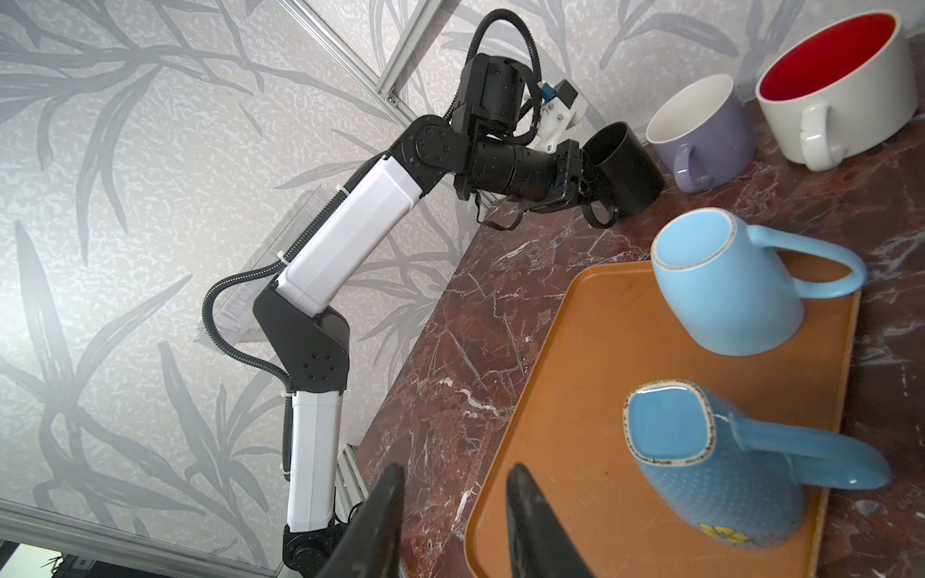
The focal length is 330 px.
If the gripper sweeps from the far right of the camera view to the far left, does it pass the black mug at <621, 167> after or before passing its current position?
before
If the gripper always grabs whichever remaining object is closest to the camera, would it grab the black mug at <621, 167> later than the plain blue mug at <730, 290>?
yes
